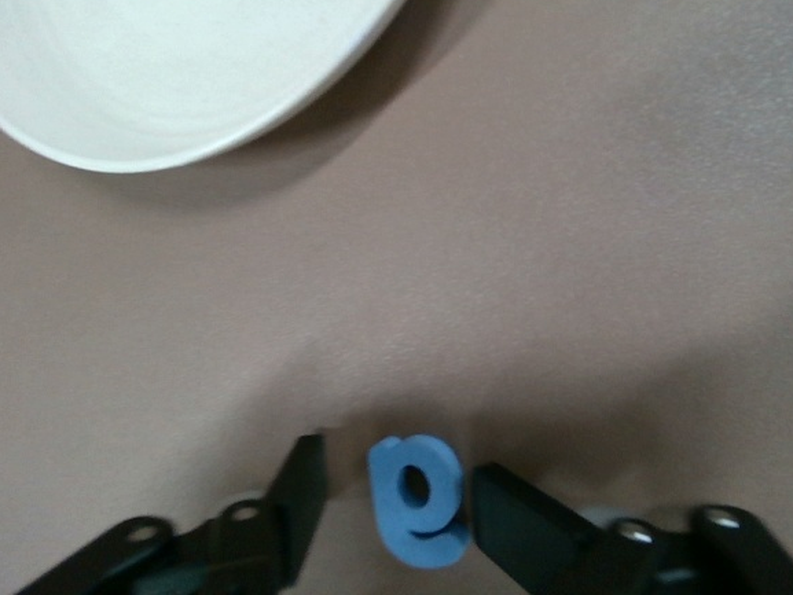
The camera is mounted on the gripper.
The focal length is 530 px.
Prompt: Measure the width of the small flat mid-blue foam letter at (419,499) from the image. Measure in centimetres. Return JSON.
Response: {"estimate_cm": 2.4}

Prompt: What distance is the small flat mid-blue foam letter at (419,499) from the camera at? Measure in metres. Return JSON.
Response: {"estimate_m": 0.142}

